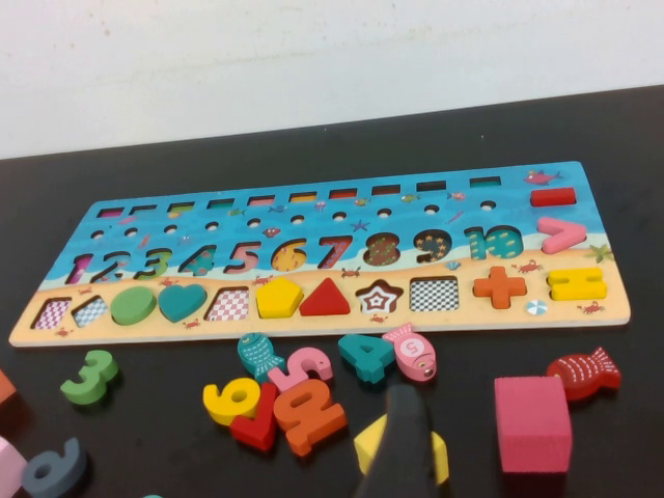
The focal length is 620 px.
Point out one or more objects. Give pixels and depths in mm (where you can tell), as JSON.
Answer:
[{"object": "magenta cube", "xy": [532, 423], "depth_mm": 281}, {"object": "yellow cube", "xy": [440, 457]}, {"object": "red fish", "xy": [583, 374], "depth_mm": 318}, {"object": "board", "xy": [612, 302], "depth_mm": 360}]

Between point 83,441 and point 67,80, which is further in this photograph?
point 67,80

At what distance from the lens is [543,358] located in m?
0.346

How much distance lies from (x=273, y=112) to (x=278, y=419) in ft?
1.091

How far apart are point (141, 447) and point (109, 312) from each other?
4.35 inches

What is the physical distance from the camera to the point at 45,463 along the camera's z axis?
333 mm

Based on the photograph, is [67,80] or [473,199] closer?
[473,199]

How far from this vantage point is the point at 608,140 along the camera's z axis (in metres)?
0.481

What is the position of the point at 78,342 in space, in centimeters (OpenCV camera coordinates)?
(-15.8, 5.6, 40.7)

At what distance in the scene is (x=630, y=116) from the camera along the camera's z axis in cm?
50.1

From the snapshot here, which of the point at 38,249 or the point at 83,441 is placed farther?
the point at 38,249

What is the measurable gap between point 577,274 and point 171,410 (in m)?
0.249

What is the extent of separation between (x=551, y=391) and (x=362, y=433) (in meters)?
0.091

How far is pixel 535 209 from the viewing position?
426 millimetres

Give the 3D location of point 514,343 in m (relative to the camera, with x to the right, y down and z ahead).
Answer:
(0.107, 0.050, 0.355)

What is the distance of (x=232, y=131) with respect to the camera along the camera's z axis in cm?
59.4

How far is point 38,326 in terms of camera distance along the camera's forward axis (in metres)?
0.423

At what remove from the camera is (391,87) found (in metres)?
0.553
